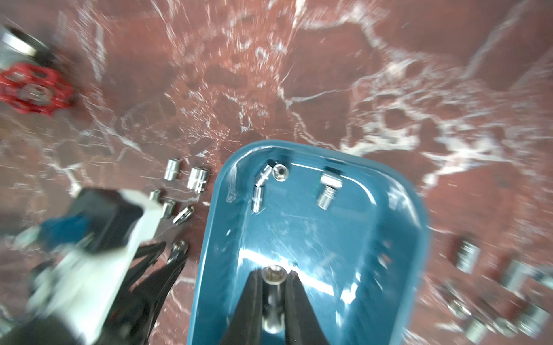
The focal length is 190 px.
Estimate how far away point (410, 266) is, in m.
0.139
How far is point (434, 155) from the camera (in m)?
0.191
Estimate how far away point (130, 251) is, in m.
0.134
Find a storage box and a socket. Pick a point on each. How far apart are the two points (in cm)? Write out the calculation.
Storage box: pixel (314, 233), depth ≈ 21.5 cm
Socket: pixel (272, 310), depth ≈ 7.8 cm
Difference across the image ≈ 4.9 cm
Depth difference = 21.5 - 7.8 = 13.7 cm
Distance = √(difference across the image² + depth difference²) = √(4.9² + 13.7²) = 14.5 cm
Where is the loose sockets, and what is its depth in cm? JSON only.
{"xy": [468, 257], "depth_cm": 18.0}
